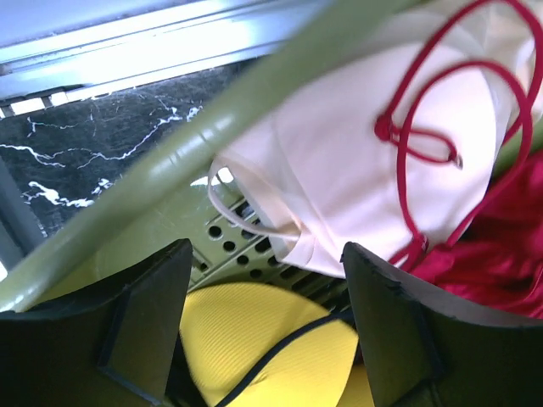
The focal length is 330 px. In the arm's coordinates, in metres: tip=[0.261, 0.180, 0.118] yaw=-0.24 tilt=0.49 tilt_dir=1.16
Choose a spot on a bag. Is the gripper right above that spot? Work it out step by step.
Bag: at (323, 169)
Going straight down, the gripper lands at: (262, 208)
Offset right in the picture: about 0.034 m
Offset up in the picture: about 0.025 m
Picture right, in the arm's axes = (cos(yaw), sin(yaw)) = (cos(-0.24), sin(-0.24)) = (0.971, -0.238)
Picture up, in the arm's axes = (-sin(yaw), cos(yaw)) = (0.238, 0.971)
Move = offset right * picture right + offset up * picture up = 0.034 * (0.971, -0.238) + 0.025 * (0.238, 0.971) = (0.039, 0.016) m
Target = tip + move = (0.261, 0.180) + (0.039, 0.016) = (0.300, 0.196) m
Distance to move = sqrt(0.039^2 + 0.016^2) = 0.042 m
Lined up (within 0.02 m)? 0.042 >= 0.02, so no
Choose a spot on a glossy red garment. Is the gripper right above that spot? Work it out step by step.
Glossy red garment: at (493, 269)
Going straight down, the gripper lands at: (262, 208)
Offset right in the picture: about 0.152 m
Offset up in the picture: about -0.044 m
Picture right, in the arm's axes = (cos(yaw), sin(yaw)) = (cos(-0.24), sin(-0.24)) = (0.971, -0.238)
Picture up, in the arm's axes = (-sin(yaw), cos(yaw)) = (0.238, 0.971)
Move = offset right * picture right + offset up * picture up = 0.152 * (0.971, -0.238) + (-0.044) * (0.238, 0.971) = (0.137, -0.079) m
Target = tip + move = (0.261, 0.180) + (0.137, -0.079) = (0.398, 0.101) m
Distance to move = sqrt(0.137^2 + (-0.079)^2) = 0.158 m
Lined up (within 0.02 m)? 0.158 >= 0.02, so no
